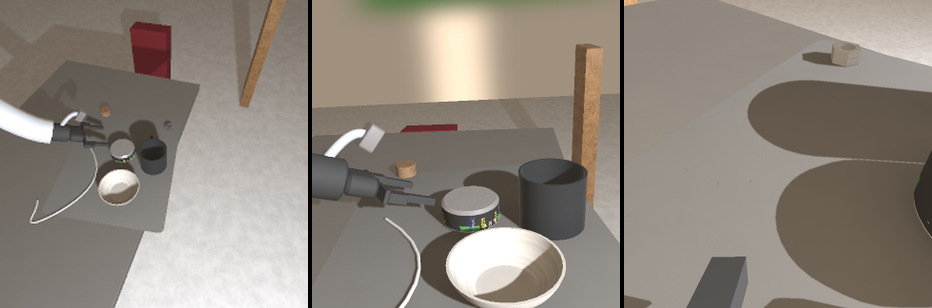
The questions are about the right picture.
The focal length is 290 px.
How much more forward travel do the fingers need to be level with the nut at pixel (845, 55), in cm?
Roughly 20.6 cm.
